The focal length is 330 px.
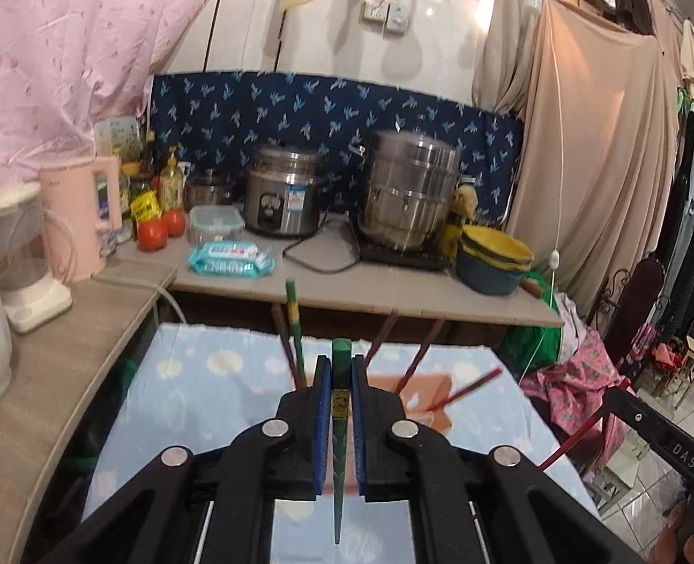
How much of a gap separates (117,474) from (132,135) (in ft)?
3.650

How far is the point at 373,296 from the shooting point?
0.769 meters

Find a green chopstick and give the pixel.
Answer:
(338, 445)

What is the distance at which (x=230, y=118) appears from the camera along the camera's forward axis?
1.034 m

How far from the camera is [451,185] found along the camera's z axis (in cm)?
88.1

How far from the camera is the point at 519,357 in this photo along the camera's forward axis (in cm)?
100.5

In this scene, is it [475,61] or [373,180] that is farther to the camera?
[475,61]

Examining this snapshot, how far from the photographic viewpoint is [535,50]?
892 mm

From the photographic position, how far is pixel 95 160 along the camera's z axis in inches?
18.36

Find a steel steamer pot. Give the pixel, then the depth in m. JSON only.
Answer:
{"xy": [407, 196], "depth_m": 0.849}

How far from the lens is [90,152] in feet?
2.429

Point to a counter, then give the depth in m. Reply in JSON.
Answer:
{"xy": [367, 290], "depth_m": 0.788}

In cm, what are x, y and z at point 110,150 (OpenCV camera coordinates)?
(-75.4, -41.8, 79.2)

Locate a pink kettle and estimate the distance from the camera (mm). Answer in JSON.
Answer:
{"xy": [83, 215], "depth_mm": 484}

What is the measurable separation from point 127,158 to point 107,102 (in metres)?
0.226

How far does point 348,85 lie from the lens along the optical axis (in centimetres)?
101.0

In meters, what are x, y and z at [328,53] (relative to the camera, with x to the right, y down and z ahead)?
(-0.065, -0.871, 1.039)

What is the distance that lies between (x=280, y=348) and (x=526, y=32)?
141.2 centimetres

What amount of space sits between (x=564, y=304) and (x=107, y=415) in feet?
4.764

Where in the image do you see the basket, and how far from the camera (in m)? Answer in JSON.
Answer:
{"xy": [434, 397], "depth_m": 0.383}

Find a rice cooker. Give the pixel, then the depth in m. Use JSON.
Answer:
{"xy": [284, 199], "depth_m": 0.896}

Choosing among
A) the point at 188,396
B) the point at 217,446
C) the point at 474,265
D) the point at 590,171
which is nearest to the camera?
the point at 217,446

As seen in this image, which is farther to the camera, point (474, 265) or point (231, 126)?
point (231, 126)
